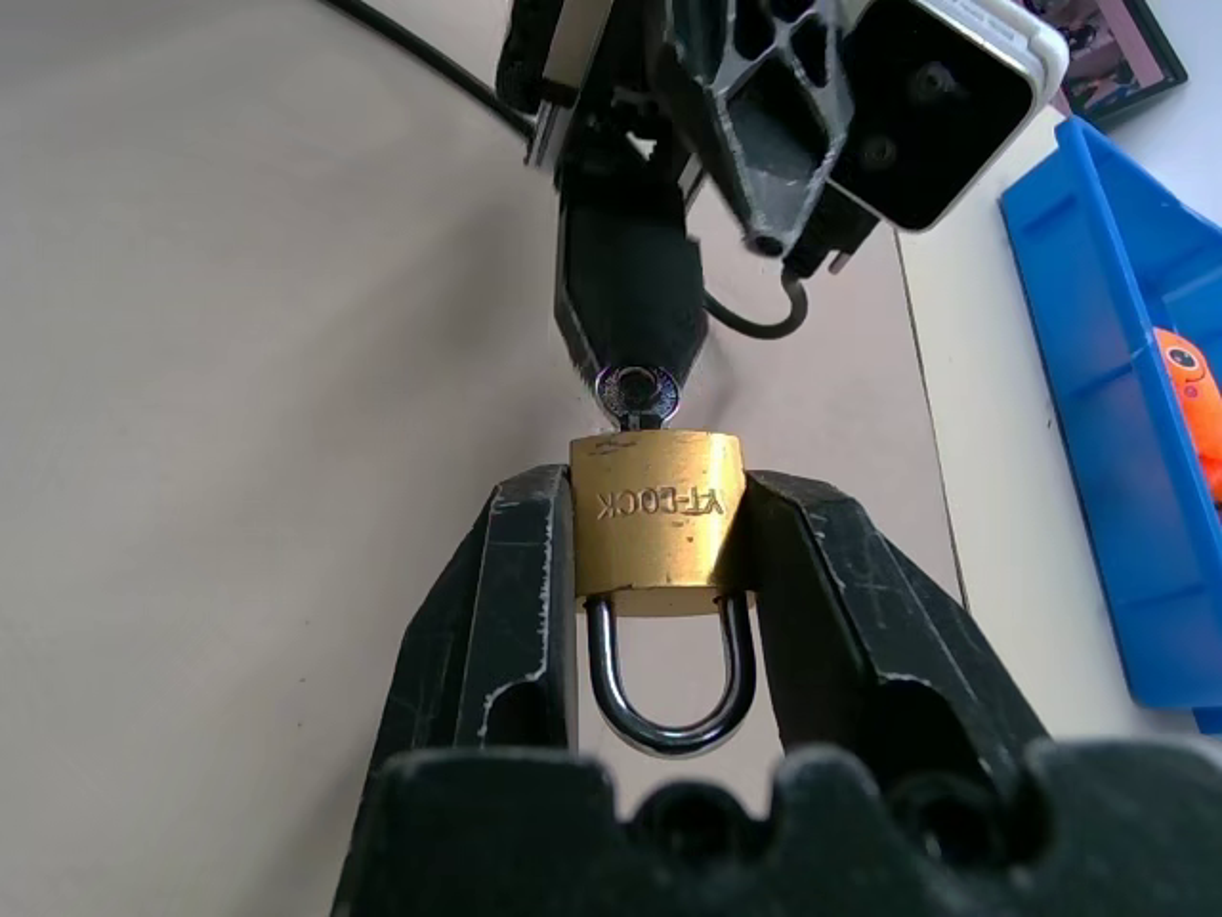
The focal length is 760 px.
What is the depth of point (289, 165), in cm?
22.5
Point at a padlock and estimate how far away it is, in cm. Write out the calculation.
Location: (655, 491)
Opposite edges: (656, 429), (670, 756)
Span in pixels = √((670 − 656)² + (756 − 429)²) = 327 px
Actual span ≈ 4.0 cm
Distance from the camera = focal length × actual span ÷ span in pixels = 760 × 4.0 ÷ 327 = 9.3 cm
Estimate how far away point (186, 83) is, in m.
0.218
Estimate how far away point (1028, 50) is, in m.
0.155
